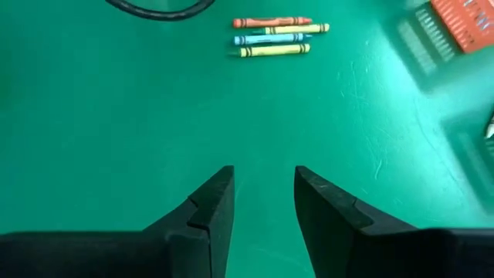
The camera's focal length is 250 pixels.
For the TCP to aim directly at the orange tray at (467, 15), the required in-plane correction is 258 millimeters to the right and 88 millimeters up.
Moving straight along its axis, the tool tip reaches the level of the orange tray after 240 millimeters.
